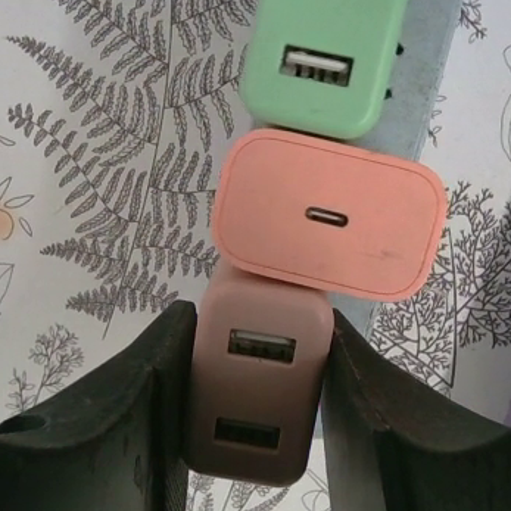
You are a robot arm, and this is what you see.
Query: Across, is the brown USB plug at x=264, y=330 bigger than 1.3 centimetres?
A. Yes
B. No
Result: A. Yes
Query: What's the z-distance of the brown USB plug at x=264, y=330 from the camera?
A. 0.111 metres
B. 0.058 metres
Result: A. 0.111 metres
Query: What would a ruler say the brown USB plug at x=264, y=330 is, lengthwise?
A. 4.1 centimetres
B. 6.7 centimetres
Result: A. 4.1 centimetres
